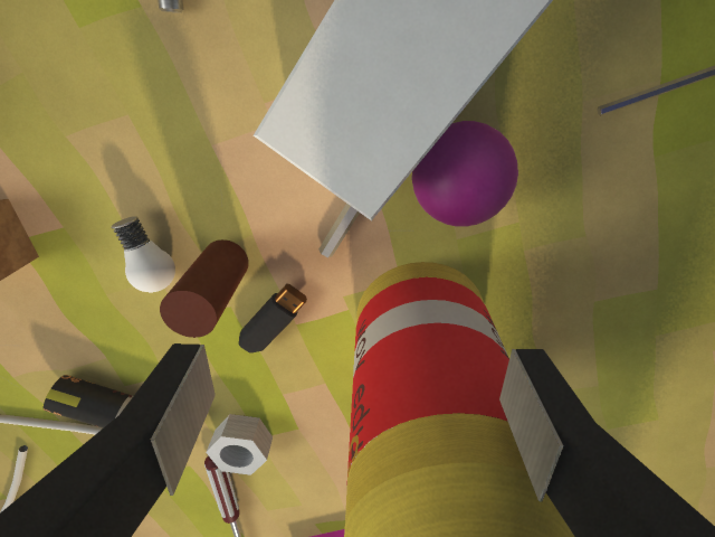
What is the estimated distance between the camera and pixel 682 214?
0.603 ft

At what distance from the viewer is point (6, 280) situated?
0.21m

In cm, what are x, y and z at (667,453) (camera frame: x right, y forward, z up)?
(19.6, 25.8, -11.7)

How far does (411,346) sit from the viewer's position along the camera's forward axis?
14.6 cm

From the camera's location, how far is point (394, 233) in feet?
0.63

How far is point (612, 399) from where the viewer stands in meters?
0.24

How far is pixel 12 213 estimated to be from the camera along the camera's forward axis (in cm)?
19.2

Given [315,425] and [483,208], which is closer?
[483,208]

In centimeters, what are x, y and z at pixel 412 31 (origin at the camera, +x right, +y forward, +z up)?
(1.4, 10.3, 6.0)

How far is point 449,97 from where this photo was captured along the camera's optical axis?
110 millimetres

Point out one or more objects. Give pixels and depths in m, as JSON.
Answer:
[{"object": "bottle", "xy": [435, 417], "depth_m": 0.116}, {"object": "bulb", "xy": [143, 257], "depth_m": 0.184}, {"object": "ball", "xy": [466, 175], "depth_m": 0.140}, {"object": "plug", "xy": [272, 319], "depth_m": 0.204}, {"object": "cylinder", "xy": [205, 290], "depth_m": 0.160}, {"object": "block", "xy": [387, 87], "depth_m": 0.110}]

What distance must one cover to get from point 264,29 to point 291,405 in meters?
0.20

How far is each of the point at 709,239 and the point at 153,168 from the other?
0.26 meters

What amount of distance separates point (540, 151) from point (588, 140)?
19 millimetres

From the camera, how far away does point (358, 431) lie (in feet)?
0.44

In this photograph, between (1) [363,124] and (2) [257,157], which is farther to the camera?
(2) [257,157]

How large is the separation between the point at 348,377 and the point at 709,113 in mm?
207

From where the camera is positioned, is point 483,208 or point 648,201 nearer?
point 483,208
